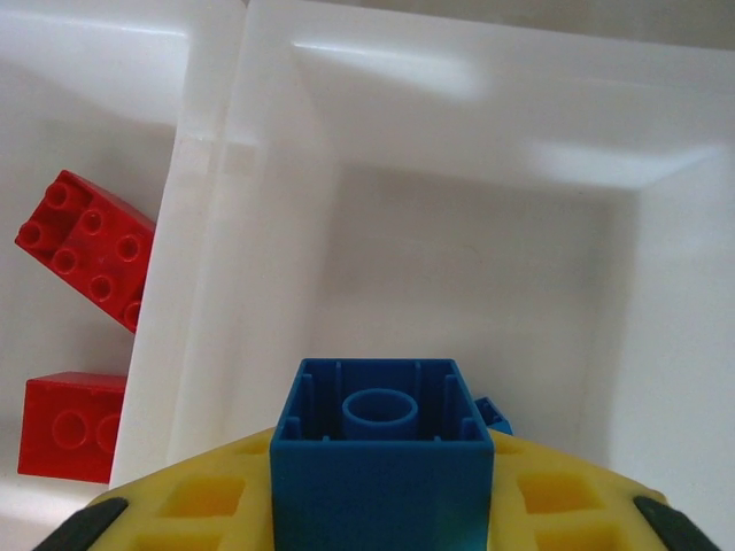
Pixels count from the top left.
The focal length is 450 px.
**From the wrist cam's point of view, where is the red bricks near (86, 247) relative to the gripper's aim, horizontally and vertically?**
Left 9.6 cm and up 1.6 cm

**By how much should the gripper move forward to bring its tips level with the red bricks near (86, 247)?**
About 7.4 cm

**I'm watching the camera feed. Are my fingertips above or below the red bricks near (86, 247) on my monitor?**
Below

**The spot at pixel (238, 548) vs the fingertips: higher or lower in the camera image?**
Lower

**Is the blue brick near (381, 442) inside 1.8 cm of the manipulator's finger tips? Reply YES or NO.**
NO

